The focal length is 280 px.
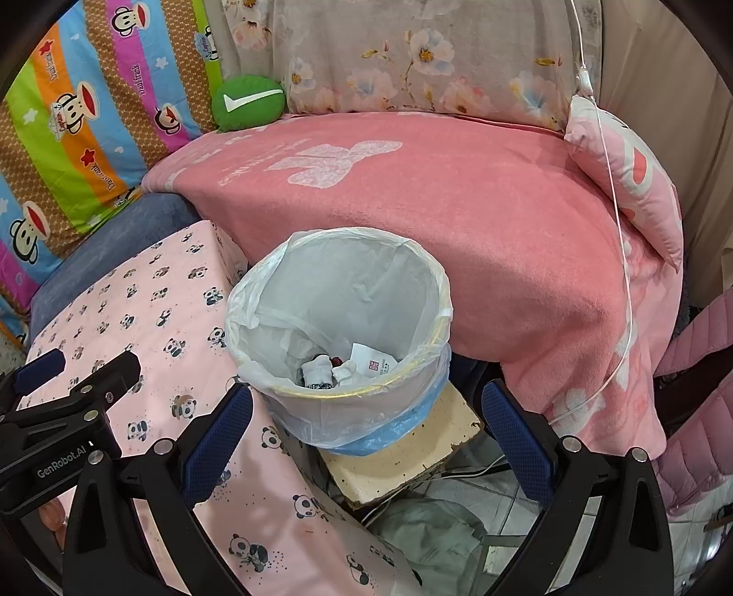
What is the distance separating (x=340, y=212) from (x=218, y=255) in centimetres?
21.8

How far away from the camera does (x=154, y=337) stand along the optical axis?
0.977 feet

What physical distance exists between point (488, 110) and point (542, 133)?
18.2 centimetres

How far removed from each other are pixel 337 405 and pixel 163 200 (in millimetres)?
886

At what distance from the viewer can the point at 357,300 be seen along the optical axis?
0.45 metres

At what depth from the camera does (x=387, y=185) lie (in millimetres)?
416

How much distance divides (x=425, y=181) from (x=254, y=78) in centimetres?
115.4

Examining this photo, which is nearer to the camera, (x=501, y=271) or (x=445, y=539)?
(x=501, y=271)

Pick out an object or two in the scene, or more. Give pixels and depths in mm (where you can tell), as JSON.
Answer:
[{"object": "pink blanket", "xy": [458, 220], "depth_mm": 340}, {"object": "printed paper slip", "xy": [374, 362], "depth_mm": 466}, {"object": "pale block", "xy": [403, 452], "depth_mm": 411}, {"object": "white plastic bag", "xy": [257, 317], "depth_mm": 321}, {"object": "white tick", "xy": [232, 104], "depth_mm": 902}, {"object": "thin white cord", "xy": [619, 216]}]

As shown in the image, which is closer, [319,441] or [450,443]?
[319,441]

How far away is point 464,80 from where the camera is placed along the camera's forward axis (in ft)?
2.03

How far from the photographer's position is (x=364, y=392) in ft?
0.73

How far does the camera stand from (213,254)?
0.41 meters

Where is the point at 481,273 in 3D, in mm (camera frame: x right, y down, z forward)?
(135, -42, 321)

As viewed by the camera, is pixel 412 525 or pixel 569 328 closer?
pixel 569 328

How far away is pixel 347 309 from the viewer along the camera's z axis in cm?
46.8

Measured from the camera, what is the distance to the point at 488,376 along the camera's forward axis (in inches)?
21.60

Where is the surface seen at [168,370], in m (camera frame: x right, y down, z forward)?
(-0.228, 0.070, 0.261)
